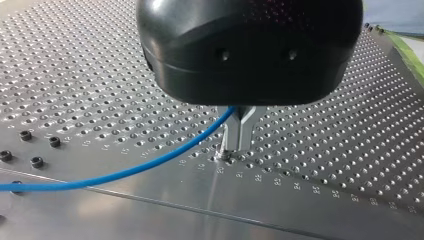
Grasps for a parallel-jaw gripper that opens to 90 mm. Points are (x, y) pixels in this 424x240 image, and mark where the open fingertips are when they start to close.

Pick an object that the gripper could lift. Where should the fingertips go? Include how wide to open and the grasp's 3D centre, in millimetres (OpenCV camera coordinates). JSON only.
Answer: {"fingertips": [[137, 137], [229, 141]], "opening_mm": 89, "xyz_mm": [-30, 10, 297]}

